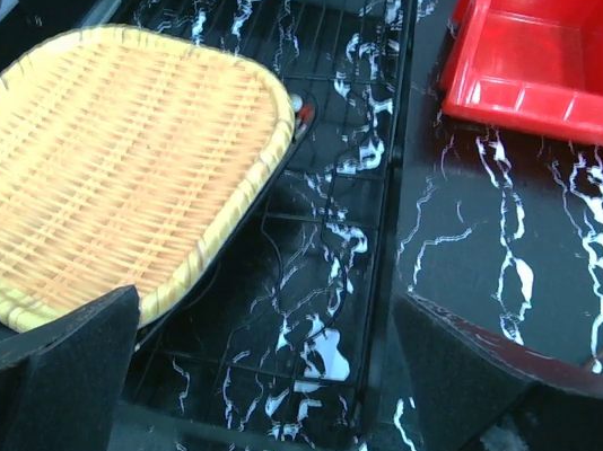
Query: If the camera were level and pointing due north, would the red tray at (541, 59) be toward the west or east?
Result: east
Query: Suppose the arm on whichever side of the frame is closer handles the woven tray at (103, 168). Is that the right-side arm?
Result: no
